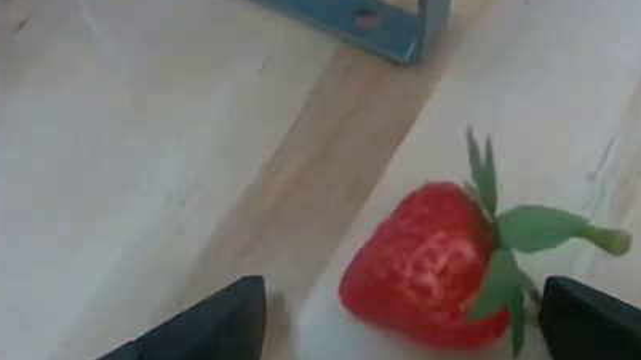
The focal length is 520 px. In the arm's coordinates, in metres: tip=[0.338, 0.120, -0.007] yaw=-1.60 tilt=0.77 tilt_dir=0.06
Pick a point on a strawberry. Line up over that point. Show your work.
Strawberry: at (432, 268)
Where the gripper would land: (415, 298)
Error right in the picture ≈ 0.003 m
Error up in the picture ≈ -0.001 m
Picture right, in the arm's axes = (cos(yaw), sin(yaw)) = (cos(-1.60), sin(-1.60)) = (-0.029, -1.000)
Picture up, in the arm's axes = (-sin(yaw), cos(yaw)) = (1.000, -0.029)
Move = error right × picture right + error up × picture up = 0.003 × (-0.029, -1.000) + (-0.001) × (1.000, -0.029) = (-0.001, -0.003) m
Goal = tip + move = (0.338, 0.120) + (-0.001, -0.003) = (0.337, 0.117) m
Length of the move = √((-0.001)² + (-0.003)²) = 0.003 m
Already lined up (within 0.02 m)? 0.003 < 0.02, so yes
